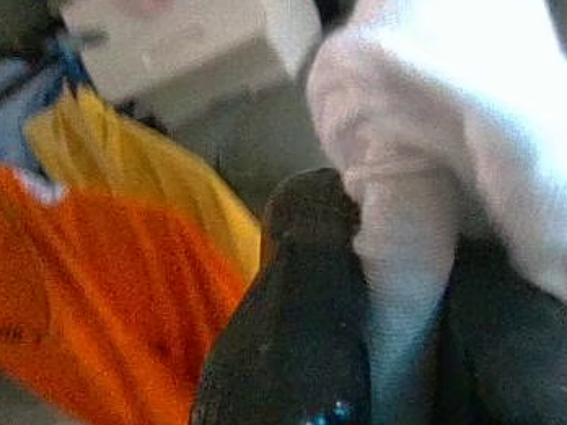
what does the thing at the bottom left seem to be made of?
it looks like soft fabric, maybe a piece of clothing.

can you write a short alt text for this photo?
a blurry close-up of a gripper by some pale cloth, with colourful fabric lying off to the left.

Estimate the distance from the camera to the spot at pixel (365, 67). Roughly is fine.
6 centimetres

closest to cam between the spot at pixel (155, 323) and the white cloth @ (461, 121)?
The white cloth @ (461, 121)

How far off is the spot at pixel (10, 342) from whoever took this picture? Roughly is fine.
81 centimetres

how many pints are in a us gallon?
8 pints

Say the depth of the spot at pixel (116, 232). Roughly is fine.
75 centimetres

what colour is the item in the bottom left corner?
bright orange

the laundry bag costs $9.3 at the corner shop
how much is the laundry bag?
$9.3

